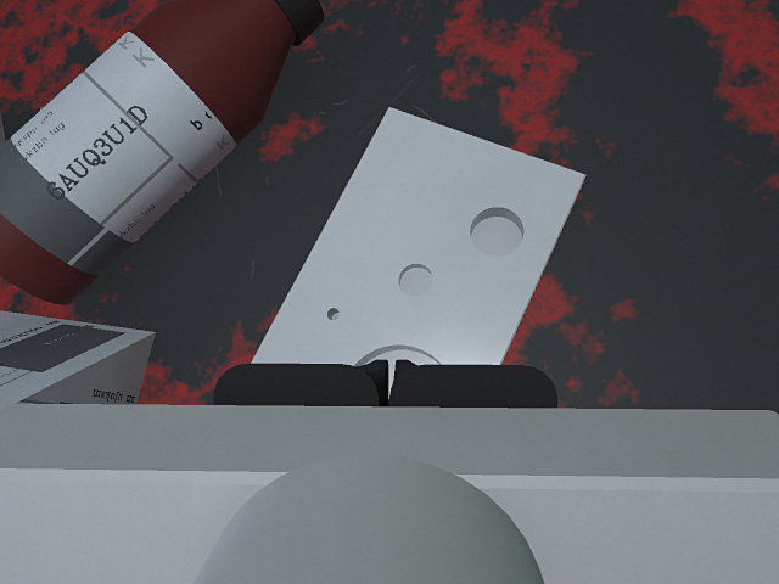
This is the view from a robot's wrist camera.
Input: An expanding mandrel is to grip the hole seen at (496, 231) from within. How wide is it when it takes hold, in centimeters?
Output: About 2 cm.
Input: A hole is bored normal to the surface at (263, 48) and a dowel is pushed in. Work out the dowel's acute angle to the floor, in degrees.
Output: About 22 degrees.
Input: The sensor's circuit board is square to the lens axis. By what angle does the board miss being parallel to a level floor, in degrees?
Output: About 18 degrees.
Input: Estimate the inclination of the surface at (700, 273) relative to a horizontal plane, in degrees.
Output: About 0 degrees.
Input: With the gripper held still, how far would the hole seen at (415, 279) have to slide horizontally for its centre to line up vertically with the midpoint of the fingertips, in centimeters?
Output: About 4 cm.
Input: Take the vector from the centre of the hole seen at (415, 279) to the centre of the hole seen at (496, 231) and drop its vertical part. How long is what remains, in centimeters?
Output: About 3 cm.
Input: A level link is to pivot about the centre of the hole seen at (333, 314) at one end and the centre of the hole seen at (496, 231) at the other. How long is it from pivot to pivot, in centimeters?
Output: About 6 cm.
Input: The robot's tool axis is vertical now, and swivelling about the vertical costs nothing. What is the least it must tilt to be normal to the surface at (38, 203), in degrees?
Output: About 34 degrees.
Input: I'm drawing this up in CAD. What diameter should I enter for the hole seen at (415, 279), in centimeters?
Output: About 1 cm.
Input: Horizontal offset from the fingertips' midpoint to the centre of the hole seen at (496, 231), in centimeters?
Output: About 6 cm.
